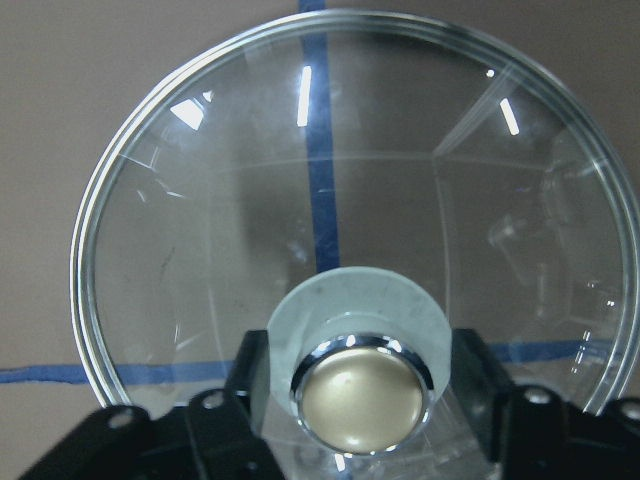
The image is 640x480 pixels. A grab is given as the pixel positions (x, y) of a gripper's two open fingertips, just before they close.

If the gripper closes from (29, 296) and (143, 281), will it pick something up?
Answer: Yes

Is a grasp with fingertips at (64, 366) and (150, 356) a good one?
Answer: Yes

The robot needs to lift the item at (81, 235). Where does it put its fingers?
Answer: [[52, 291], [119, 291]]

